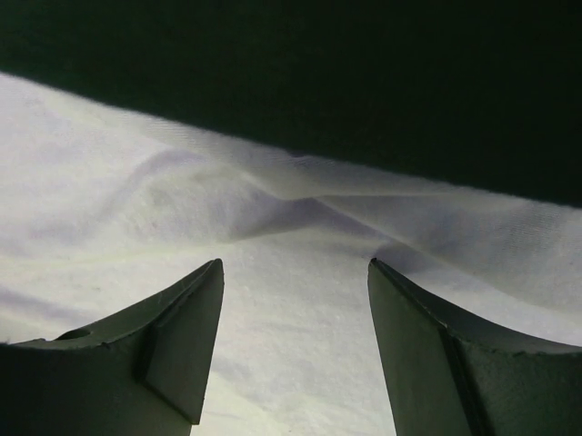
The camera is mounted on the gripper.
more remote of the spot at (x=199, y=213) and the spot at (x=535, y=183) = The spot at (x=199, y=213)
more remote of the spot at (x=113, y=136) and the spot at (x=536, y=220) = The spot at (x=113, y=136)
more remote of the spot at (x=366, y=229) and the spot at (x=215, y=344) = The spot at (x=215, y=344)
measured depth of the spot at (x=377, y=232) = 14cm
